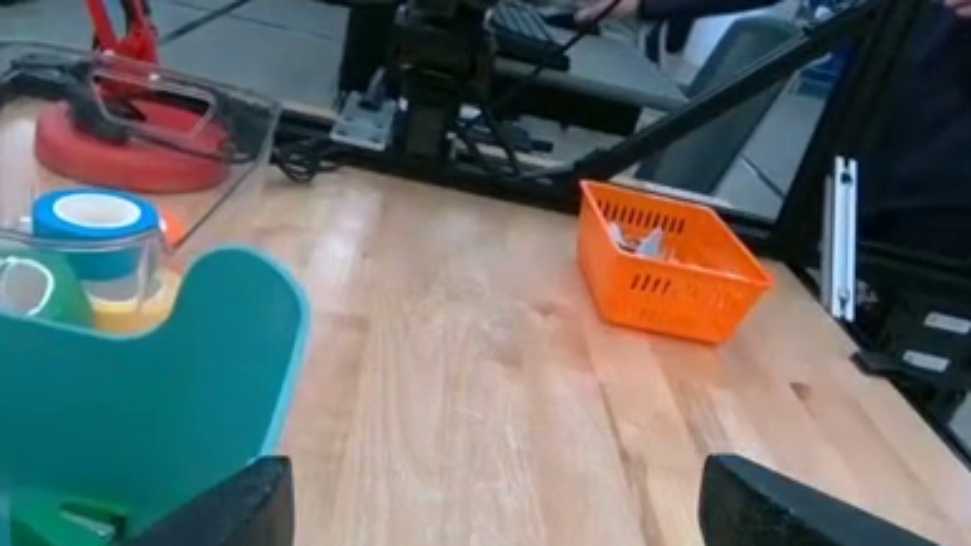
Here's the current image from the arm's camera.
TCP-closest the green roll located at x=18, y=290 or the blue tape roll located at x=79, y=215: the green roll
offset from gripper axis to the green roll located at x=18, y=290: left by 150 mm, down by 25 mm
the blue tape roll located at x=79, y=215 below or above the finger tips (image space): above
